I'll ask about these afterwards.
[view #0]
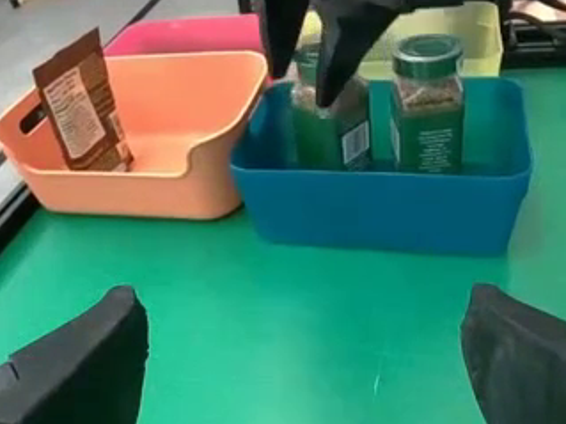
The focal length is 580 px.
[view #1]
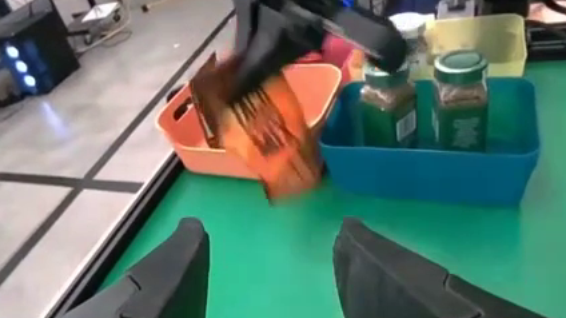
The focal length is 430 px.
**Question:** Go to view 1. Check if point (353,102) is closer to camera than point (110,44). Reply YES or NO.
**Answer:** YES

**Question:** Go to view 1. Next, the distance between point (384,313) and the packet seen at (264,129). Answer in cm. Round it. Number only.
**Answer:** 28

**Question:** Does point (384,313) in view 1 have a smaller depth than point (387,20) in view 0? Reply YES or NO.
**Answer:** YES

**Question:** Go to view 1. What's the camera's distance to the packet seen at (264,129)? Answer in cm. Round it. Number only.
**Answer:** 35

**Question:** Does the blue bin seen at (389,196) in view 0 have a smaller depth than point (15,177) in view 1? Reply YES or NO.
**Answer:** YES

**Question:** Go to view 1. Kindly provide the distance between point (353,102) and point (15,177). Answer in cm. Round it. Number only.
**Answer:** 254

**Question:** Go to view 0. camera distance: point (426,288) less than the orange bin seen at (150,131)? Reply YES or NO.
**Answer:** YES

